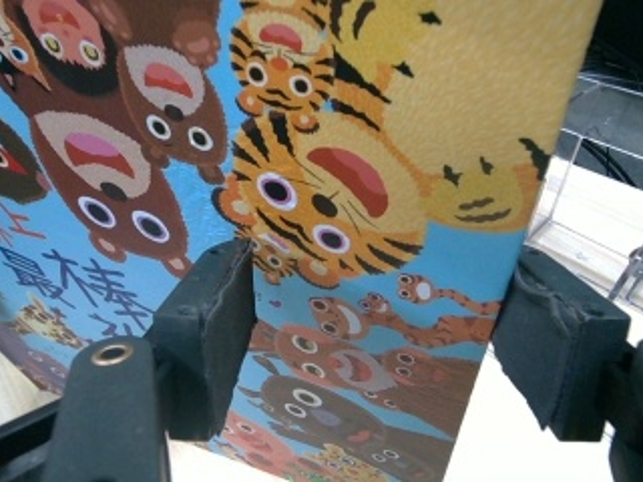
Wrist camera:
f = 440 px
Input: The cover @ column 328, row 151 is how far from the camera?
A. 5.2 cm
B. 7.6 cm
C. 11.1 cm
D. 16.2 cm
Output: B
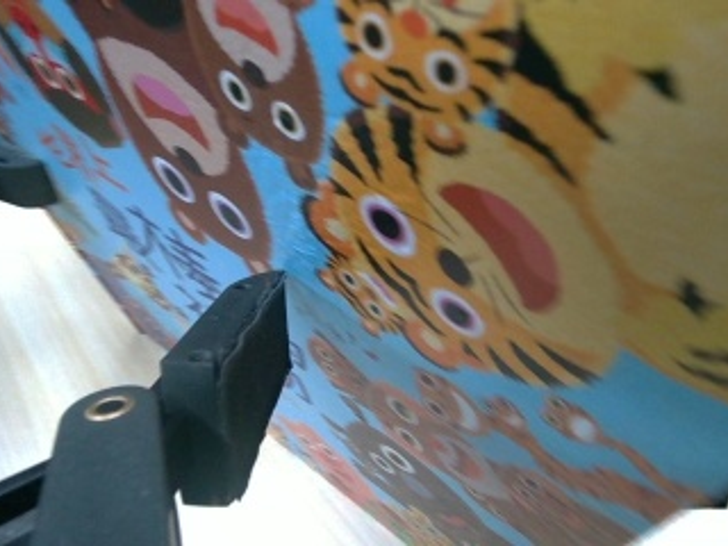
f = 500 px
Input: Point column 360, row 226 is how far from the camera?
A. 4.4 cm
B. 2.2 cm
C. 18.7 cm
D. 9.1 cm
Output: D
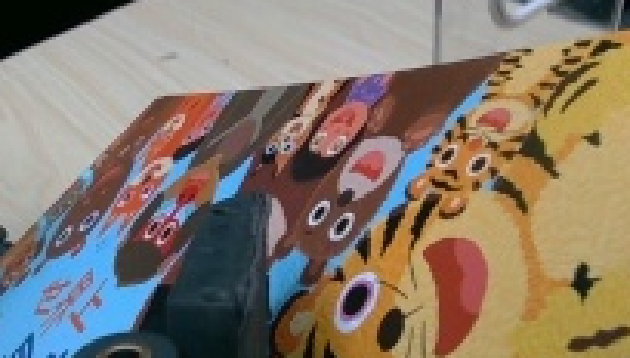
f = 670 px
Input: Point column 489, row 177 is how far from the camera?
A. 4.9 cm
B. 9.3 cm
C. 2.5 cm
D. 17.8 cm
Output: B
